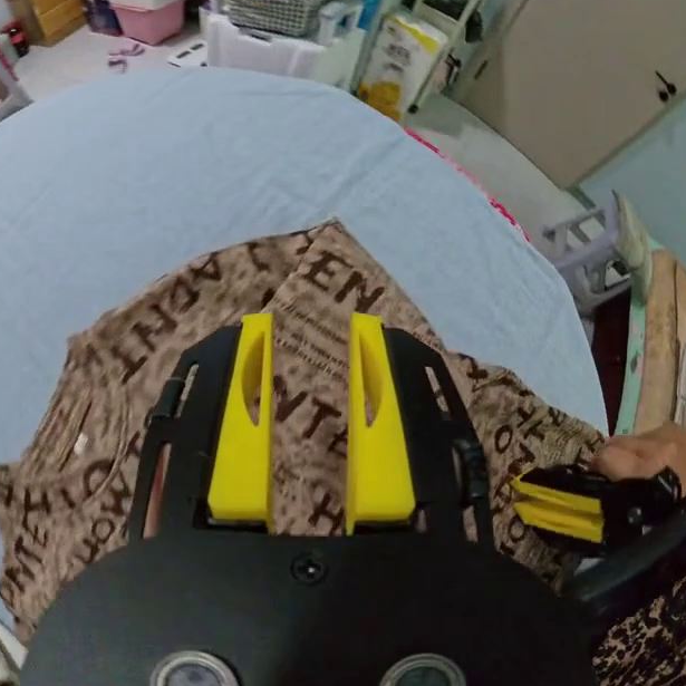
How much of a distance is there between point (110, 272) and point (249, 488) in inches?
12.03

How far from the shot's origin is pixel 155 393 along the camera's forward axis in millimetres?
250

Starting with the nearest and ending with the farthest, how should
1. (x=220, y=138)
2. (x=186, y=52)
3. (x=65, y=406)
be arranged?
(x=65, y=406)
(x=220, y=138)
(x=186, y=52)

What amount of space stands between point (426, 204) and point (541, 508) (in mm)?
371

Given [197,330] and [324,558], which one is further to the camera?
[197,330]

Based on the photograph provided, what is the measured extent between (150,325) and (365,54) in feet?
5.391

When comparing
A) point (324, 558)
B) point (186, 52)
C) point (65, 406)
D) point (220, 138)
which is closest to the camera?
point (324, 558)

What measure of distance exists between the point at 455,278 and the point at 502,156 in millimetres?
1812

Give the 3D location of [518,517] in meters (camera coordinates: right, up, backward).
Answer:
(0.213, -0.208, -0.318)

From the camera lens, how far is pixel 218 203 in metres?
0.298

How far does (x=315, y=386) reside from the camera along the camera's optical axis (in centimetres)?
27.5

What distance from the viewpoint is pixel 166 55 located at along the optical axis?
1.185 m

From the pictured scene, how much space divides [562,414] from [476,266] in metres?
0.210

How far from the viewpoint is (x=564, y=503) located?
255mm

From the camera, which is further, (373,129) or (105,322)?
(373,129)

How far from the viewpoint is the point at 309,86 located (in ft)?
1.163

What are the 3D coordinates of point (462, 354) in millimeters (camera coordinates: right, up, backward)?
(121, -12, -311)

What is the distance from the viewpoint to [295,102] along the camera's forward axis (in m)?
0.344

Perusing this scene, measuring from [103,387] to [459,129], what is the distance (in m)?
2.028

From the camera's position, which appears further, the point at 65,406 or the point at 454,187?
the point at 454,187

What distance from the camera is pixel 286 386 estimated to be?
0.268 meters

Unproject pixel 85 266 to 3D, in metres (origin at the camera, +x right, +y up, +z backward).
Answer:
(-0.266, 0.078, -0.253)

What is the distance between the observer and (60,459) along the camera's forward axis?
205 millimetres
